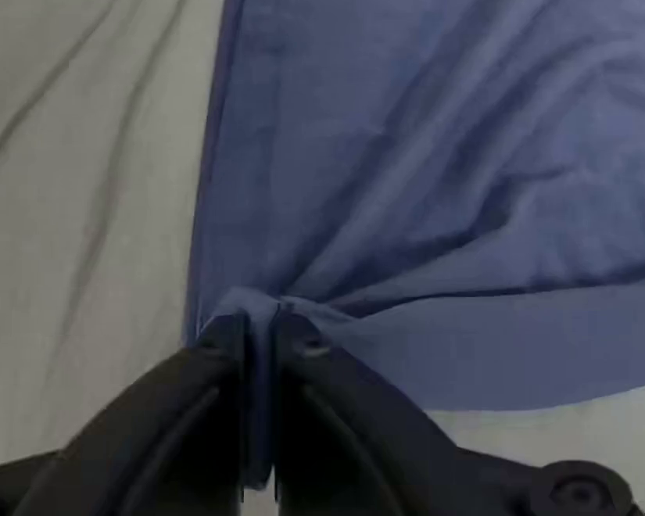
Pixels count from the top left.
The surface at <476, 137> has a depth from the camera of 19.4 centimeters.
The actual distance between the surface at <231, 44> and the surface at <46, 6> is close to 8.5 centimeters.
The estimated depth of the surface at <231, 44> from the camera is 16.6 centimeters.
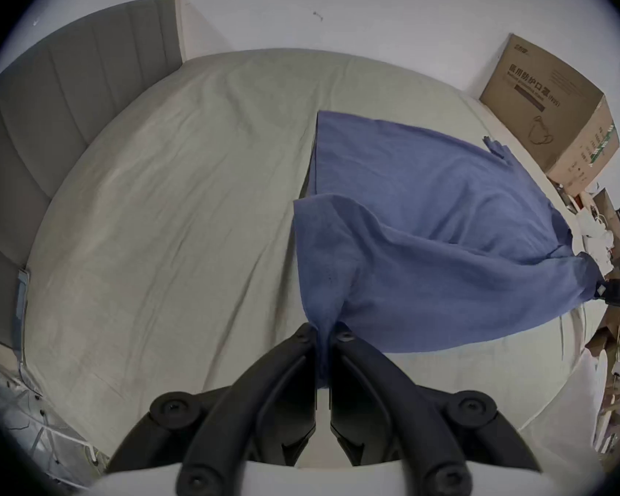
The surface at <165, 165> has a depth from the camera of 23.5 centimeters.
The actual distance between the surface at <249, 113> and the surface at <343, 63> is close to 49.4 centimeters.
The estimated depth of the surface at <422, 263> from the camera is 17.6 centimeters.
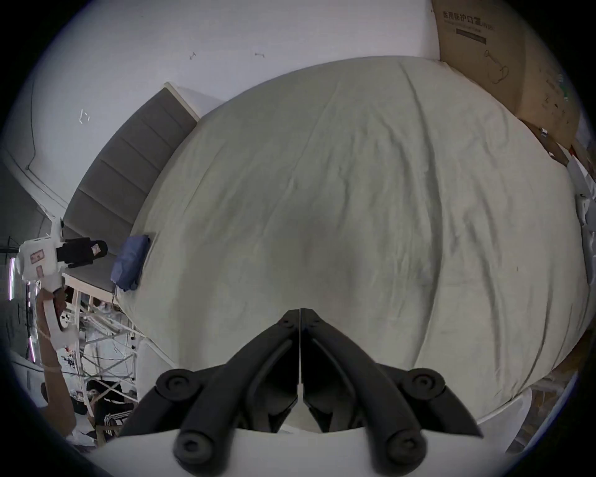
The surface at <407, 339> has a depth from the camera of 13.4 centimeters.
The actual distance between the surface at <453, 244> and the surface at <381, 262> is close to 9.1 centimeters.
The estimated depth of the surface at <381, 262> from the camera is 17.5 centimeters.
